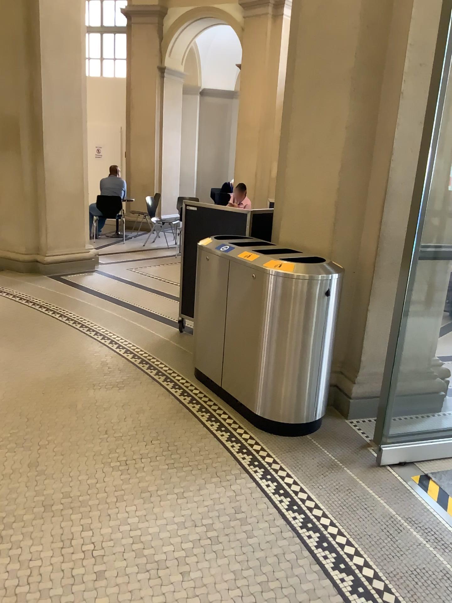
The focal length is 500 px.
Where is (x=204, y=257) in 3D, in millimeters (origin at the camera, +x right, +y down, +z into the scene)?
(-146, -283, 3307)

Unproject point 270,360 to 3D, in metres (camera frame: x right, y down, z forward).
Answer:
(0.25, 0.34, 2.84)

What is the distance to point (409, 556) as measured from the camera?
209cm

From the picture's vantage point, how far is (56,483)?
94.4 inches

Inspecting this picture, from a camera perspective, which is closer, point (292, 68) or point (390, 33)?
point (390, 33)

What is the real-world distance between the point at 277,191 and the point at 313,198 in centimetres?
36

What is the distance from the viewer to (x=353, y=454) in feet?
9.16

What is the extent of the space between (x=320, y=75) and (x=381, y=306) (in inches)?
58.6

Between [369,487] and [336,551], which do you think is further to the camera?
[369,487]

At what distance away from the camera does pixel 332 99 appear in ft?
10.0

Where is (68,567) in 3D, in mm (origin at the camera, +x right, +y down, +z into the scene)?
(-610, 1029, 1926)

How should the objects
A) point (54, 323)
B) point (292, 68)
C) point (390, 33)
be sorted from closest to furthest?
point (390, 33), point (292, 68), point (54, 323)

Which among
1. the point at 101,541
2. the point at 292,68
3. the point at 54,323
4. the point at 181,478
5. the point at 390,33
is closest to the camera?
the point at 101,541

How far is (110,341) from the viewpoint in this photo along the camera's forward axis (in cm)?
423

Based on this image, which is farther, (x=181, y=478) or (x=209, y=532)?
(x=181, y=478)

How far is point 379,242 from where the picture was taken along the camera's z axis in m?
3.01

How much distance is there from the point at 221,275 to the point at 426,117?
1420 mm

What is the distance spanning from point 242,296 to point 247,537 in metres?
1.32

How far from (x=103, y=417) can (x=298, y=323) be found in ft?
4.30

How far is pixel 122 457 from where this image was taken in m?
2.63

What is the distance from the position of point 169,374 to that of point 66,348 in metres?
0.96

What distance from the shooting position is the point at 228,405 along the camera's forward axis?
10.6 ft

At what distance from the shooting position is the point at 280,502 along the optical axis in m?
2.36
